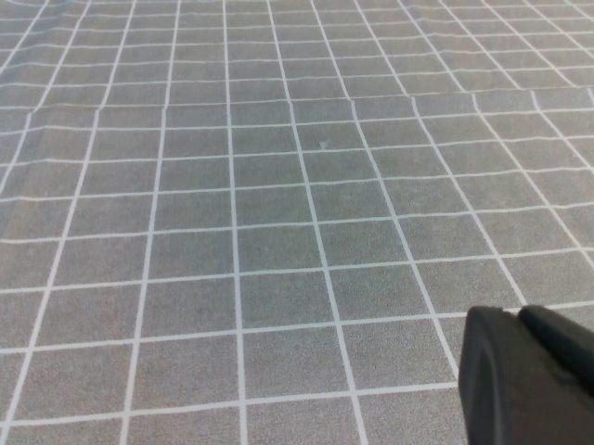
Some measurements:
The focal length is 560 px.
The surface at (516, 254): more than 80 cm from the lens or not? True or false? false
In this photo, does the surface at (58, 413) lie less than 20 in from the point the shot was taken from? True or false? true
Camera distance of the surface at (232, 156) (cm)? 42.9 cm
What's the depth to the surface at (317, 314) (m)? 0.312 m
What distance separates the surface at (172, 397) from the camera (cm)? 27.4 cm
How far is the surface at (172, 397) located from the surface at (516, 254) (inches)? 8.7 in
